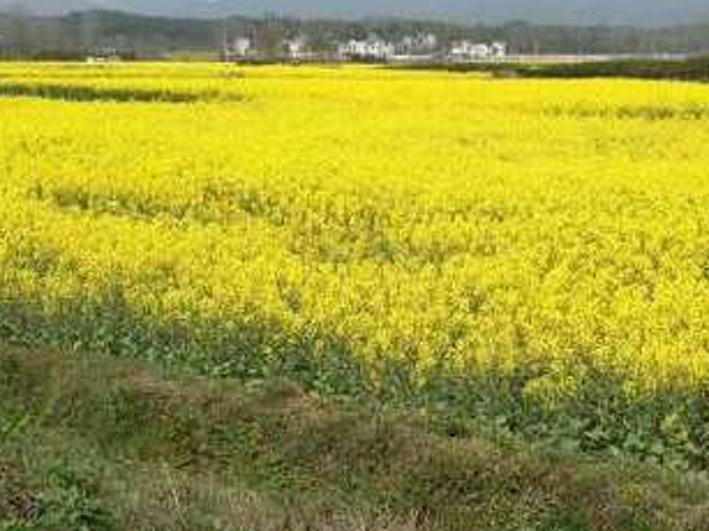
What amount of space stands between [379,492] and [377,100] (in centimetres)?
2468

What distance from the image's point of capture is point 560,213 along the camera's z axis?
13172mm

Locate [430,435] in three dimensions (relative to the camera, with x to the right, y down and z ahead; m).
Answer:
(0.48, 1.06, 7.25)

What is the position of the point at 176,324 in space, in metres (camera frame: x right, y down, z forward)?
(-1.44, 0.48, 9.56)

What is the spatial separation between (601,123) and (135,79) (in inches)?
792

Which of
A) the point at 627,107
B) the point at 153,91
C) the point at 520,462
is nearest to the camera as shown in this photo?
the point at 520,462

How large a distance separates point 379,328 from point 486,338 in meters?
0.85

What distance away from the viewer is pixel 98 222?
1308cm

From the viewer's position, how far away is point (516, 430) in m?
7.57

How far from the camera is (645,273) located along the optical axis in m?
10.6

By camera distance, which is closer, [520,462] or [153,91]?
[520,462]

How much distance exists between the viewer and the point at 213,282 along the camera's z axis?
10403 mm

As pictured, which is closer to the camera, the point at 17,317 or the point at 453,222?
the point at 17,317

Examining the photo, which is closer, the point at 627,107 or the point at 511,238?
the point at 511,238

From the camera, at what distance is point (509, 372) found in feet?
26.5

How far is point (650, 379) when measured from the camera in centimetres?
761

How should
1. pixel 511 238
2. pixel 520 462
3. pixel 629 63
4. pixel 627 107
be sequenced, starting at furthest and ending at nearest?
pixel 629 63
pixel 627 107
pixel 511 238
pixel 520 462

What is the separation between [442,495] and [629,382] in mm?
1595

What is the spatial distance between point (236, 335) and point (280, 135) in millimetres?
12340

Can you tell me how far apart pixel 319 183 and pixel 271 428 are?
810 cm

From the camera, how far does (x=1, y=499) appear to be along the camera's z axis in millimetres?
5378

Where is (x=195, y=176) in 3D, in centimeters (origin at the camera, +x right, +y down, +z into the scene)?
(-220, -124, 1623)

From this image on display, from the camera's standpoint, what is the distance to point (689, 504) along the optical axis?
6.22 m
